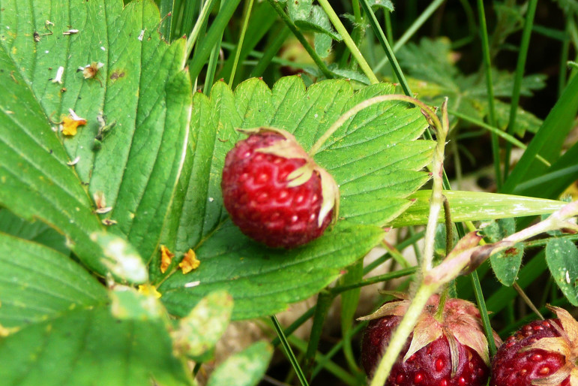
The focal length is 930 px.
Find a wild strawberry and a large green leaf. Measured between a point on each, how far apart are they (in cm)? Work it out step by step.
Wild strawberry: pixel (430, 357), depth ≈ 9.9 cm
Large green leaf: pixel (345, 155), depth ≈ 10.0 cm
Offset across the image ≈ 2.3 cm
Depth offset = 10.0 - 9.9 = 0.1 cm
Straight-line distance = √(offset across the image² + depth offset²) = √(2.3² + 0.1²) = 2.3 cm
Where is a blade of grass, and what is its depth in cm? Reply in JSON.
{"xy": [576, 90], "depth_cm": 12.4}
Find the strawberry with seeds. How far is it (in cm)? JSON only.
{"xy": [550, 378], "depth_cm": 9.7}
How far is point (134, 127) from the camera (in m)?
0.093
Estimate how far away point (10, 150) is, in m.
0.087
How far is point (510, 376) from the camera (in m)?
0.098
